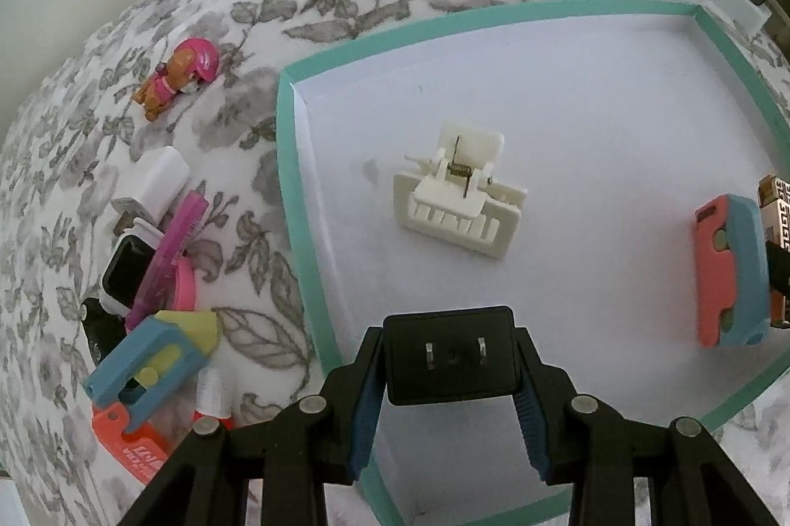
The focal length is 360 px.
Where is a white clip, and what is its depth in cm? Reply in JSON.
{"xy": [453, 201], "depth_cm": 11.7}
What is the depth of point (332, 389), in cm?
8.3
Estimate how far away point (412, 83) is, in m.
0.18
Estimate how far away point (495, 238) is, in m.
0.14
